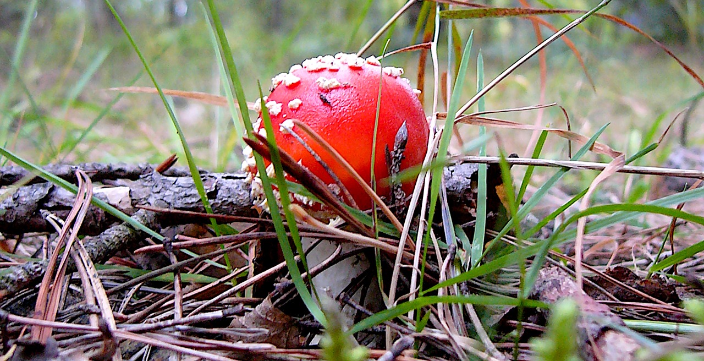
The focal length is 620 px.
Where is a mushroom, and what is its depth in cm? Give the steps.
Pixel: (351, 135)
Opposite edges: (342, 53), (348, 326)
Apparent size = sqrt((348 - 342)**2 + (326 - 53)**2) = 273 px
Actual size ~ 8.9 cm
Depth = focal length * actual size / apparent size = 620 * 8.9 / 273 = 20.2 cm
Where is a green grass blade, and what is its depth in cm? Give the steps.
Pixel: (289, 218)
Opposite edges: (259, 87), (322, 323)
Apparent size = sqrt((322 - 259)**2 + (323 - 87)**2) = 244 px
Actual size ~ 6.8 cm
Depth = focal length * actual size / apparent size = 620 * 6.8 / 244 = 17.3 cm
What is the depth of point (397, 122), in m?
0.203
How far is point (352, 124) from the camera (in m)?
0.198
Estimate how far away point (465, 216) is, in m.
0.232
